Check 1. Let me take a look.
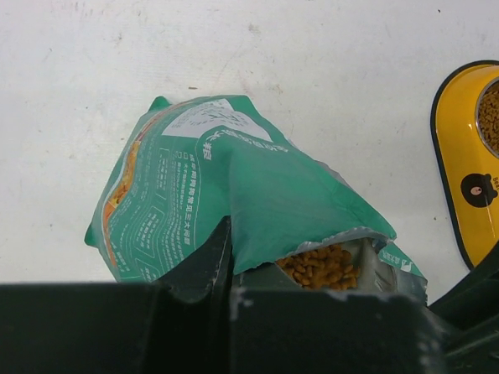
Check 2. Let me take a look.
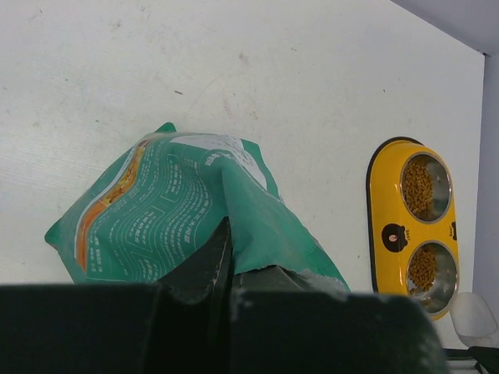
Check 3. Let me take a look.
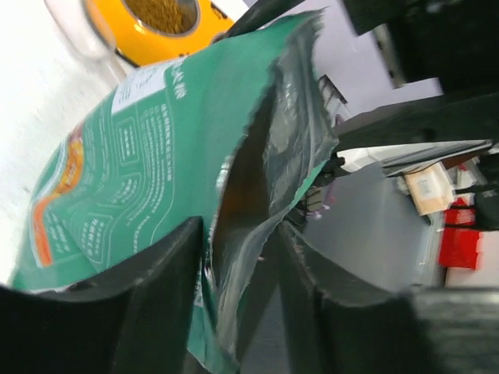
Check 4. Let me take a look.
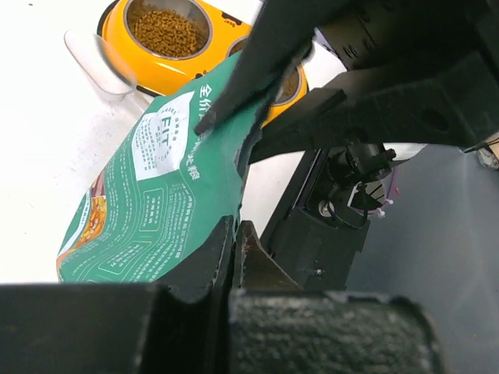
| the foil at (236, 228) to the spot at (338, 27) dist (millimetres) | 86 |
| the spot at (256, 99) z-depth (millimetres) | 134 |
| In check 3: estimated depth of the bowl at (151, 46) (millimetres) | 506 |
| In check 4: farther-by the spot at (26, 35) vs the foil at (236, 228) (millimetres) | 356 |
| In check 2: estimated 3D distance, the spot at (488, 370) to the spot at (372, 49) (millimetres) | 572 |
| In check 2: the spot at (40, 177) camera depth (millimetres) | 415 |
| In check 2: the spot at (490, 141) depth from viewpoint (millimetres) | 782 |
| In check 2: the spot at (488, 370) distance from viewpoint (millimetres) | 428 |
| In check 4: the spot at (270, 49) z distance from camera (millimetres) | 112 |
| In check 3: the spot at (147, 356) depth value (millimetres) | 73 |
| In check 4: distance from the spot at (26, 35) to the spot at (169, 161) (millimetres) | 444 |
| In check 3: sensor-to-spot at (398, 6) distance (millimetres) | 169 |
